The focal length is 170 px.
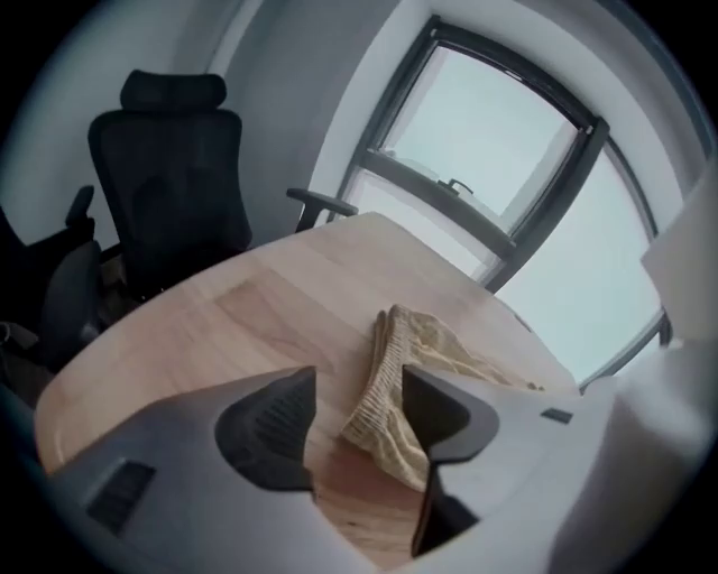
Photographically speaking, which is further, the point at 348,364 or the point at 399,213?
the point at 399,213

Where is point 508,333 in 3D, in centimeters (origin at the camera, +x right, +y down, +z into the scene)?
(38.4, 12.7, 34.6)

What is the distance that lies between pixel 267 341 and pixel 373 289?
0.662 ft

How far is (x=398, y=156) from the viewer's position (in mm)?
691

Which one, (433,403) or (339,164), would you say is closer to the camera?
(433,403)

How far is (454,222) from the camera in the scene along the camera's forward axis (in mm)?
779

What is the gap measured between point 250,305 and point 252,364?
0.284ft

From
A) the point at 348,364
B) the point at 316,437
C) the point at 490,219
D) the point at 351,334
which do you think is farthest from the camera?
the point at 490,219

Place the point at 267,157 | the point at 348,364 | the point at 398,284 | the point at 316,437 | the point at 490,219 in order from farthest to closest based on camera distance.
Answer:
the point at 490,219
the point at 267,157
the point at 398,284
the point at 348,364
the point at 316,437

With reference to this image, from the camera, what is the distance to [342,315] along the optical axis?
0.795 feet

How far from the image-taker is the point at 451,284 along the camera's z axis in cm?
45.9

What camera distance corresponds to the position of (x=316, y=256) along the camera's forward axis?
353 millimetres

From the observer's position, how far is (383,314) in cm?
25.8

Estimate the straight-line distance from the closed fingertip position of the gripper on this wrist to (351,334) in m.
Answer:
0.113

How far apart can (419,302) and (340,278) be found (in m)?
0.164

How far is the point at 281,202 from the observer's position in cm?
80.7

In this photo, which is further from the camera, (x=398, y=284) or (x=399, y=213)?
(x=399, y=213)

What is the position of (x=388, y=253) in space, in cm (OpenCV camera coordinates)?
(8.1, -9.0, 47.7)

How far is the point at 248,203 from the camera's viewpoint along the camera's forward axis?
2.220ft

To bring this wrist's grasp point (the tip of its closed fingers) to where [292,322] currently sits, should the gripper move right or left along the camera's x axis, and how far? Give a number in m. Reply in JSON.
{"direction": "left", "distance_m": 0.096}

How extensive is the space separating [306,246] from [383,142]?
0.705 meters

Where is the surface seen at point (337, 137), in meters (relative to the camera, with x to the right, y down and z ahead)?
(-0.115, -0.719, 0.661)

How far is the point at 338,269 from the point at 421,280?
0.692 ft

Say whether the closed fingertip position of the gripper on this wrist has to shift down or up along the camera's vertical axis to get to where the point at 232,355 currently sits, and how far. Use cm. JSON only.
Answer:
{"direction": "down", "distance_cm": 2.2}

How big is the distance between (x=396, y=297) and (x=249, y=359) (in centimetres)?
25.6

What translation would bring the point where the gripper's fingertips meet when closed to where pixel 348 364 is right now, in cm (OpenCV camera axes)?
(-2.2, 3.9, 7.3)

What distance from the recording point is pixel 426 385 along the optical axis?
0.072 m
